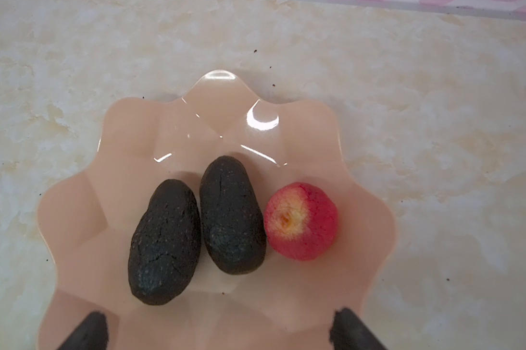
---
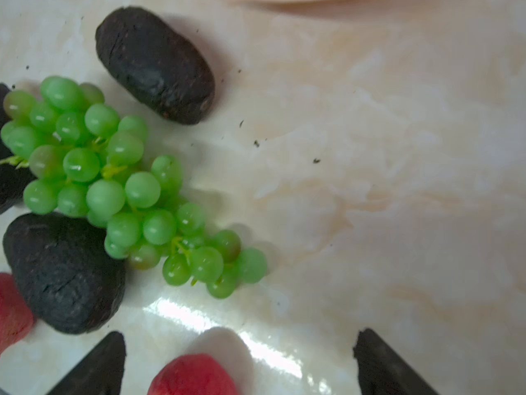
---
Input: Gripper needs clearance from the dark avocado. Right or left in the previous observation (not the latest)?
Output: Right
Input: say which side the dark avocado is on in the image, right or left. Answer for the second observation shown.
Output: Left
